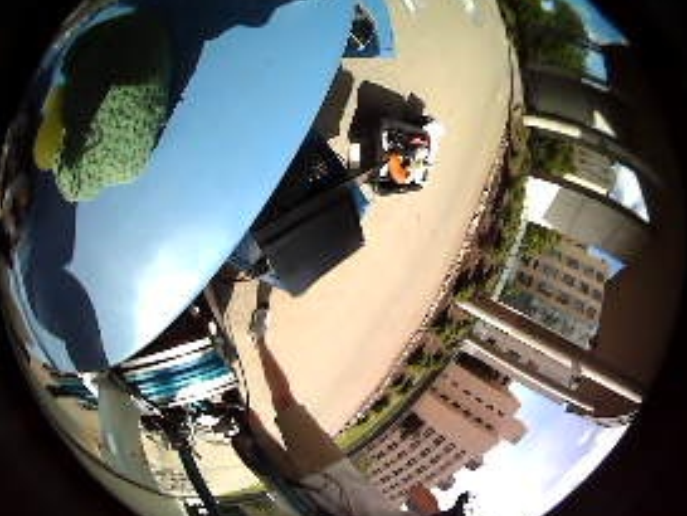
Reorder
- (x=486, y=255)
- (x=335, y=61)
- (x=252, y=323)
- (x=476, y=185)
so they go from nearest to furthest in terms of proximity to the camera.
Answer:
(x=335, y=61)
(x=252, y=323)
(x=476, y=185)
(x=486, y=255)

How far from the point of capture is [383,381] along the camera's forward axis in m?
4.179

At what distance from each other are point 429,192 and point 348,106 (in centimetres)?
138.9

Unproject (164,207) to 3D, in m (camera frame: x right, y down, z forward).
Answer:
(-0.170, -0.040, 0.130)

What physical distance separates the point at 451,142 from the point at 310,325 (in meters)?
2.545

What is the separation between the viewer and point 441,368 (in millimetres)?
5721

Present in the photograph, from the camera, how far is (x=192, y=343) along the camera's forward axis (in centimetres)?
25.2

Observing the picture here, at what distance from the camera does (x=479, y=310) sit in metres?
4.152

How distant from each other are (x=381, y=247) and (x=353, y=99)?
4.133 ft

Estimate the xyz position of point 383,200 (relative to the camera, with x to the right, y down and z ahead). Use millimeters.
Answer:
(337, -467, 1500)

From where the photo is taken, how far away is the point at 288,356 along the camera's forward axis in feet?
5.292

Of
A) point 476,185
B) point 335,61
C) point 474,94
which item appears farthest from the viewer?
point 476,185

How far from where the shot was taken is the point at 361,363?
279.7 cm

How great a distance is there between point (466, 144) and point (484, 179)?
1.787 meters

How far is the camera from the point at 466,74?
4.876ft

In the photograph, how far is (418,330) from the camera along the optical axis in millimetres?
4034

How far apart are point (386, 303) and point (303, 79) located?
241.8 cm

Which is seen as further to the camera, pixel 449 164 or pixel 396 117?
pixel 449 164

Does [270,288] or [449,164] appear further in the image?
[449,164]

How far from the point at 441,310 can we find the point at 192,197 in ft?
16.685

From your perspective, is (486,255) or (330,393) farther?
(486,255)

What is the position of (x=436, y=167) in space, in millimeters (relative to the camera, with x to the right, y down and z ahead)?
(1053, -968, 1822)

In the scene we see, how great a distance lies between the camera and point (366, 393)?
156.22 inches
